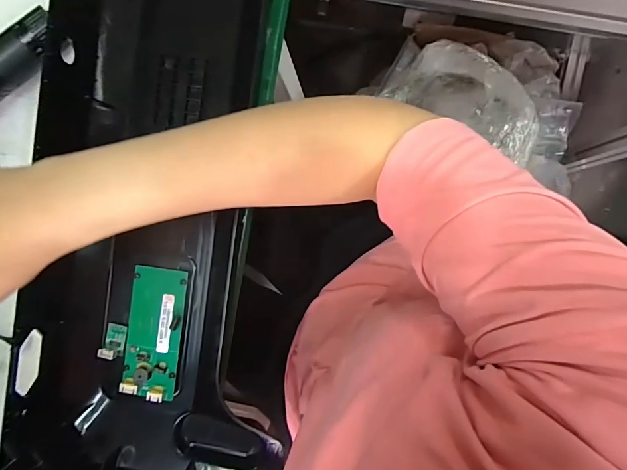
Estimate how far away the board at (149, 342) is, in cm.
33.7
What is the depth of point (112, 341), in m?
0.34
